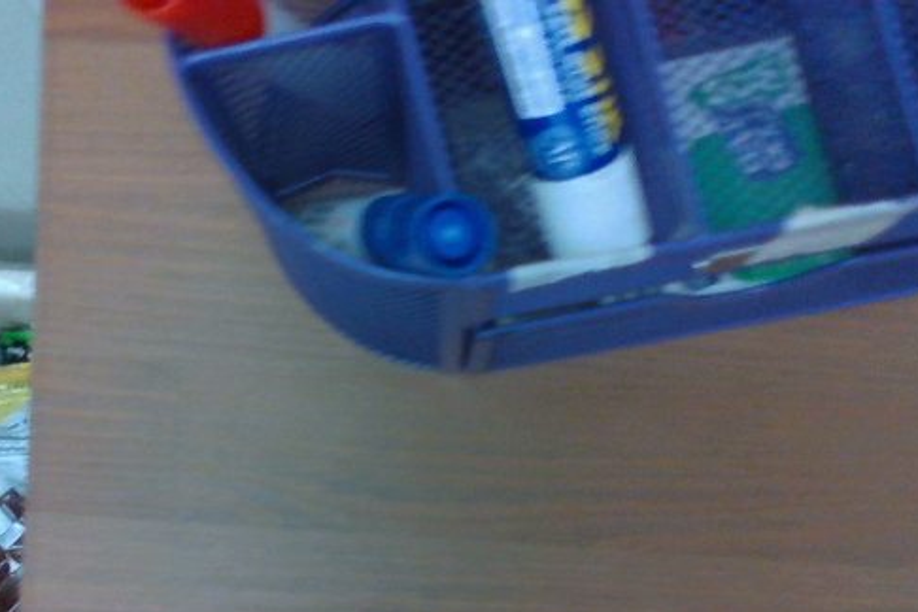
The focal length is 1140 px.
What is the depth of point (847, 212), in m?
0.21
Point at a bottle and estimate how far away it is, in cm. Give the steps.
Pixel: (586, 189)
Endpoints: (521, 133), (618, 107)
Apparent size = sqrt((618 - 521)^2 + (133 - 107)^2) = 100 px
True size: about 1.9 cm
Distance = focal length * true size / apparent size = 1140 * 1.9 / 100 = 21.7 cm
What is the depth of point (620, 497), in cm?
31.1
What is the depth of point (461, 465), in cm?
31.4
